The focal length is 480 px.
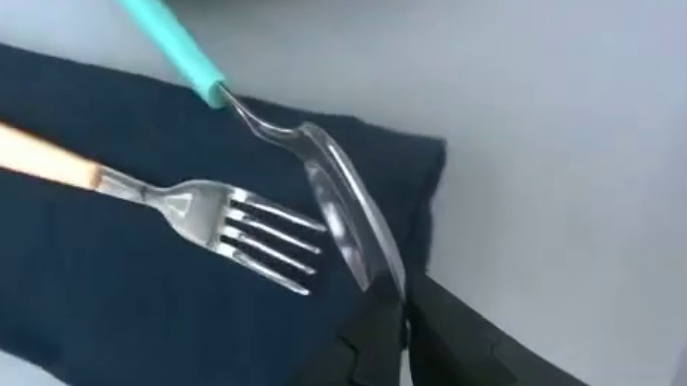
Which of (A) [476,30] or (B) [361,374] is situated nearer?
(B) [361,374]

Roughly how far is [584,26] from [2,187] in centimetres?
20.7

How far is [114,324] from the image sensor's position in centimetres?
17.1

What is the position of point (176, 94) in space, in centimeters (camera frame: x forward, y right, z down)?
(17.0, -5.7, -3.4)

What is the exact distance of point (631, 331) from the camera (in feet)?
0.45

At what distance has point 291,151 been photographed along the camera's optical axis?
157 mm

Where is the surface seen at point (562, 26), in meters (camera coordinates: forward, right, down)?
(0.141, 0.064, -0.049)

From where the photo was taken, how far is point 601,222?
0.14 meters

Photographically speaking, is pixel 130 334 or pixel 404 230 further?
pixel 130 334

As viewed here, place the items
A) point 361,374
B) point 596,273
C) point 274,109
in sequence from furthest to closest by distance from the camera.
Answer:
point 274,109, point 596,273, point 361,374

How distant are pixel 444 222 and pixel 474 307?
1.11 inches

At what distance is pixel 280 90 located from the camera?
6.50 inches

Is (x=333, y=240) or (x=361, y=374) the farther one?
(x=333, y=240)

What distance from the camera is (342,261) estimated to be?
151mm

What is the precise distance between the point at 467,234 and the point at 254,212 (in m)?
0.07

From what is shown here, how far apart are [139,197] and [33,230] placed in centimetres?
4.7

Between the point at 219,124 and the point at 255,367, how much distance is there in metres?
0.08

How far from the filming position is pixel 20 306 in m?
0.18

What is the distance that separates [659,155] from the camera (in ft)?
0.45

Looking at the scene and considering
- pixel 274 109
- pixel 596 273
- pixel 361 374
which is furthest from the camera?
pixel 274 109

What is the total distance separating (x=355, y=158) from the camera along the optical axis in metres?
0.15

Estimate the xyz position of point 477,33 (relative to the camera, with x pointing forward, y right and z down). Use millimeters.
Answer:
(148, 41, -48)

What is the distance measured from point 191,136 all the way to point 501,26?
10.5 centimetres
